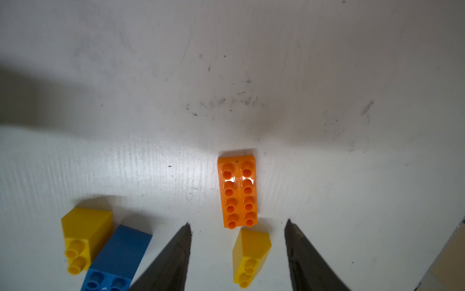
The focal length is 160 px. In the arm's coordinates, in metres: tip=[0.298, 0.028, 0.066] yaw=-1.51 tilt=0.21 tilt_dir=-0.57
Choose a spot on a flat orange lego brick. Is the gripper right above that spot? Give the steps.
Flat orange lego brick: at (237, 191)
Going straight down, the gripper lands at: (229, 191)
Offset right in the image ≈ 0.008 m
Offset up in the image ≈ -0.002 m
Image right, in the arm's axes = (cos(yaw), sin(yaw)) = (cos(-1.51), sin(-1.51)) = (0.061, -0.998)
Image up, in the arm's axes = (-sin(yaw), cos(yaw)) = (0.998, 0.061)
Move = offset right · image right + offset up · image up = 0.008 · (0.061, -0.998) + (-0.002) · (0.998, 0.061) = (-0.002, -0.008) m
New position = tip + move = (0.298, 0.028) + (-0.002, -0.008) = (0.296, 0.020) m
Distance to move = √((-0.002)² + (-0.008)²) = 0.008 m
Lined up (within 0.02 m)? 0.008 < 0.02, so yes
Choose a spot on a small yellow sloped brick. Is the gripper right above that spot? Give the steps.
Small yellow sloped brick: at (251, 252)
Going straight down, the gripper lands at: (229, 191)
Offset right in the image ≈ 0.020 m
Offset up in the image ≈ -0.059 m
Image right, in the arm's axes = (cos(yaw), sin(yaw)) = (cos(-1.51), sin(-1.51)) = (0.061, -0.998)
Image up, in the arm's axes = (-sin(yaw), cos(yaw)) = (0.998, 0.061)
Move = offset right · image right + offset up · image up = 0.020 · (0.061, -0.998) + (-0.059) · (0.998, 0.061) = (-0.058, -0.024) m
New position = tip + move = (0.298, 0.028) + (-0.058, -0.024) = (0.240, 0.004) m
Distance to move = √((-0.058)² + (-0.024)²) = 0.063 m
Lined up (within 0.02 m)? 0.063 ≥ 0.02, so no
